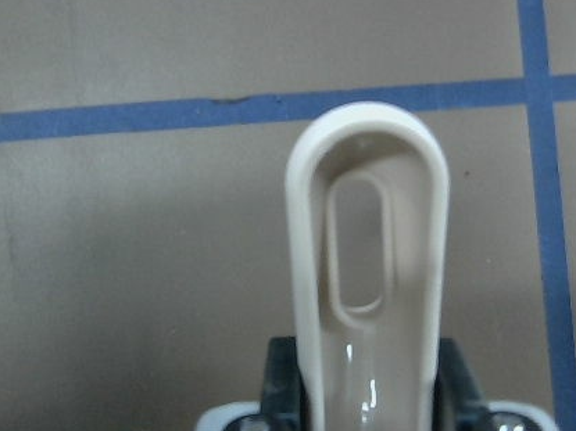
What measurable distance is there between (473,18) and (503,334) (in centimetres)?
11.4

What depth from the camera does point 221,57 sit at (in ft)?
0.747

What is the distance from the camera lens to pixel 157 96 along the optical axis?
227mm

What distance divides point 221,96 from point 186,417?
0.113m

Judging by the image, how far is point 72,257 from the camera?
22.6cm

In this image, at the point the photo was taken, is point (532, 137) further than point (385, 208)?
Yes

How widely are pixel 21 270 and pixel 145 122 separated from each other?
66mm

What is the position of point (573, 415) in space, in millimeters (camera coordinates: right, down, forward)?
(103, 72, 230)

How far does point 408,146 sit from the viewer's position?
0.140m

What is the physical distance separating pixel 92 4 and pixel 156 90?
0.121ft

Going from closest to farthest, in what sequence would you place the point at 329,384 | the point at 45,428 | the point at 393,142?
1. the point at 393,142
2. the point at 329,384
3. the point at 45,428

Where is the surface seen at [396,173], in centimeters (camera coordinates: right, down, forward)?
(2.5, -1.0, 14.7)

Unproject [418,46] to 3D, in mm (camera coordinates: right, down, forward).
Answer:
(47, -60, 229)

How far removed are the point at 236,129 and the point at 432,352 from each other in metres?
0.115

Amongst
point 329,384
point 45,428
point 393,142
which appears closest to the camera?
point 393,142

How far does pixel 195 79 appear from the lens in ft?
0.746

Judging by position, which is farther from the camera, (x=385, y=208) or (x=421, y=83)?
(x=421, y=83)

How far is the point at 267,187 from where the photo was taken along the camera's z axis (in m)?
0.228

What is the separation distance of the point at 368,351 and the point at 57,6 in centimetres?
15.9

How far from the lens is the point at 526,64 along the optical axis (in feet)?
0.755

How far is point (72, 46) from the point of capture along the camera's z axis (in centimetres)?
22.7

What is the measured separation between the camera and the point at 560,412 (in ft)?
0.754

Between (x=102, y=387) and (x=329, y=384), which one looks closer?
(x=329, y=384)
